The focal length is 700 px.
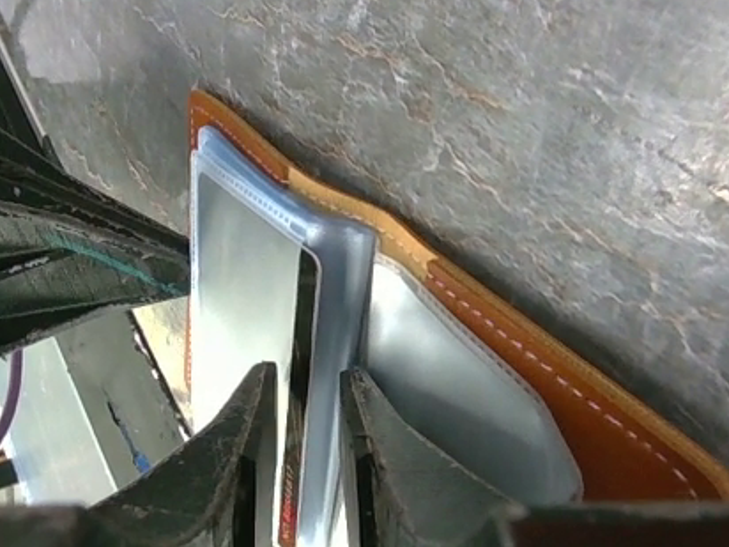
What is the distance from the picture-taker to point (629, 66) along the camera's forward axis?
92 mm

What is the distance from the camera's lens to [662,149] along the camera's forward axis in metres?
0.090

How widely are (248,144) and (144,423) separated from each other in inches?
6.81

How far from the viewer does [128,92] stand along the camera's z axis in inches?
9.09

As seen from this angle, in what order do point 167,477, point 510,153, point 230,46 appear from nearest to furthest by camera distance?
point 167,477 < point 510,153 < point 230,46

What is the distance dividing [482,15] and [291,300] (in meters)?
0.068

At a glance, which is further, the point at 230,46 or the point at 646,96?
the point at 230,46

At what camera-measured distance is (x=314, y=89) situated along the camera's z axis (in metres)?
0.146

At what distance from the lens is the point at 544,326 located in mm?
111

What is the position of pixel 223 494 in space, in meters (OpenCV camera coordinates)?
(-0.017, 0.026, 0.080)

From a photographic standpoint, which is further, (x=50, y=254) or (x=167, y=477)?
(x=50, y=254)

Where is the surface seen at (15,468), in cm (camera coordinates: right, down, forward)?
(-36.7, 20.4, 69.4)

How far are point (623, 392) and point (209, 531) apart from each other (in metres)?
0.063

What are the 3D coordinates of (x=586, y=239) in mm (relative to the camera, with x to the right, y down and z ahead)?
(32, -5, 102)

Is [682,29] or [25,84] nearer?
[682,29]

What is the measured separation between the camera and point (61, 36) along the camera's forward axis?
277 mm

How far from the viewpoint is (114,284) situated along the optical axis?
0.608ft

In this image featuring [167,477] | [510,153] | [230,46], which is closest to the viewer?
[167,477]

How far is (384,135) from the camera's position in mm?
132

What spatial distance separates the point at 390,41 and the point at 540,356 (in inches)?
2.41

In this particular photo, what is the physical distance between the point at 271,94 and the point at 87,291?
7.6 centimetres

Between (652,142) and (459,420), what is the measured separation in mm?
56

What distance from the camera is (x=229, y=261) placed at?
0.170 m
